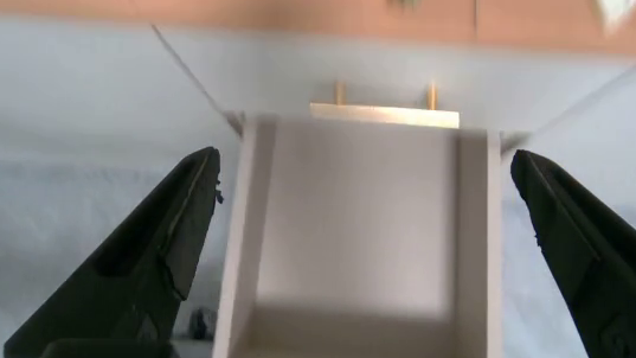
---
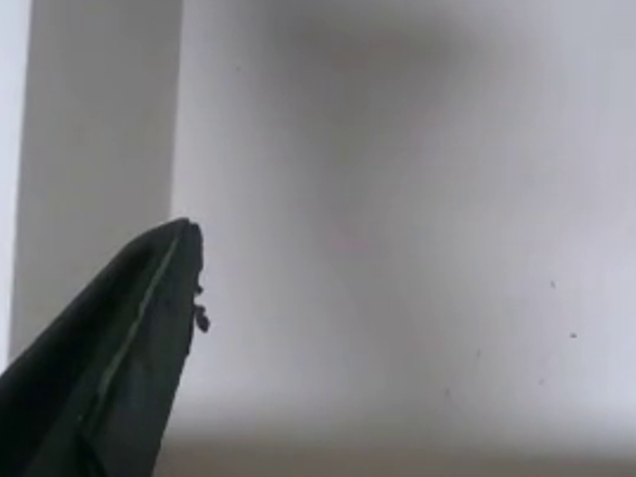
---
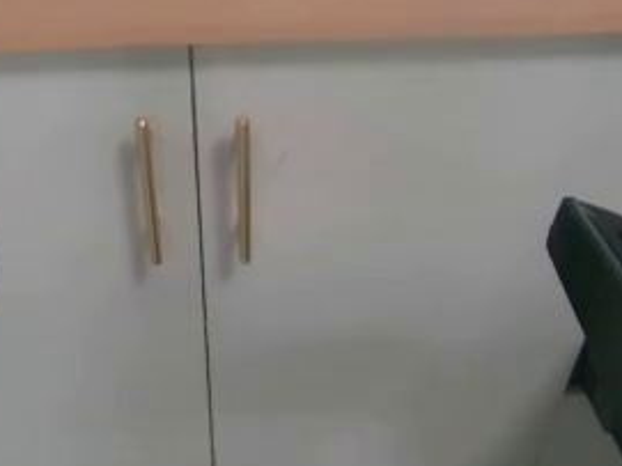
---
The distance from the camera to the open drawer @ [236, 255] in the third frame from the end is 0.543 m.
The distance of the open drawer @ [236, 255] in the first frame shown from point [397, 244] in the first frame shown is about 0.242 m.
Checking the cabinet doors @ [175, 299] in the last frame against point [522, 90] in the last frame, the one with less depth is point [522, 90] in the last frame.
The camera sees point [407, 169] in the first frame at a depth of 0.614 m.
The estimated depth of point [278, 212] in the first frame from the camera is 0.632 m.
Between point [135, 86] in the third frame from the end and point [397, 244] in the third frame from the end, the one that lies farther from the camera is point [397, 244] in the third frame from the end.
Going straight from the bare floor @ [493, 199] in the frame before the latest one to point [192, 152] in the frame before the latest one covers 0.150 m.
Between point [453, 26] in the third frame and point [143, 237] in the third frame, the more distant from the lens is point [143, 237] in the third frame.
